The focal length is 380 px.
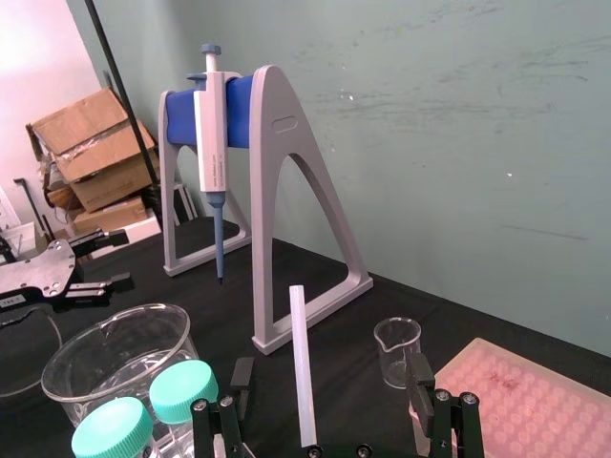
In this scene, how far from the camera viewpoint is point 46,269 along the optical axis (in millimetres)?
378

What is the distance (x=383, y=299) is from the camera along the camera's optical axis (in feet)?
1.46

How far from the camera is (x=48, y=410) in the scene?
1.241 ft

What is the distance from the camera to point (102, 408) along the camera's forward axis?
193 millimetres

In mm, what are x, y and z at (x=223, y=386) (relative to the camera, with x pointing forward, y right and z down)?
(361, -82, 147)

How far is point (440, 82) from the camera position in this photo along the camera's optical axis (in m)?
0.60

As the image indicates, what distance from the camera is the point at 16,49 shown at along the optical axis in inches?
79.62

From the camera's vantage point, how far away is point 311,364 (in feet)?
1.21

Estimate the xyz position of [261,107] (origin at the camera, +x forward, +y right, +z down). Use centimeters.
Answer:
(33.0, -4.2, -11.2)

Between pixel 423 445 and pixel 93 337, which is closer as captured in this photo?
pixel 423 445

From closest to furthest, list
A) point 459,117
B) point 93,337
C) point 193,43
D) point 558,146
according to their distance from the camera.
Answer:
point 93,337, point 558,146, point 459,117, point 193,43

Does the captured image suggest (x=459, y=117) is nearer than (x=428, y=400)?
No

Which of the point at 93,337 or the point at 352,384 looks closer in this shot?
the point at 93,337

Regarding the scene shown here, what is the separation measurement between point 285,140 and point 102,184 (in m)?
1.60

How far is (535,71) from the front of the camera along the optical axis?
493 mm

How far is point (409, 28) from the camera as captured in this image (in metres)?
0.60

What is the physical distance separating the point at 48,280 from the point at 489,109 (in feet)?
1.99

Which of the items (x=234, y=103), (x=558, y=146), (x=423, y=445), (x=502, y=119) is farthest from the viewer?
(x=502, y=119)

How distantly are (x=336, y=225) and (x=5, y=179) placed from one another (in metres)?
2.49

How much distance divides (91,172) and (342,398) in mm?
1648

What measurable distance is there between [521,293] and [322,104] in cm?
54.7

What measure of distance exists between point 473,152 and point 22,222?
2.54m

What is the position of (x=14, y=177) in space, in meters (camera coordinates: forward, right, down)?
(2.161, -1.710, -0.332)
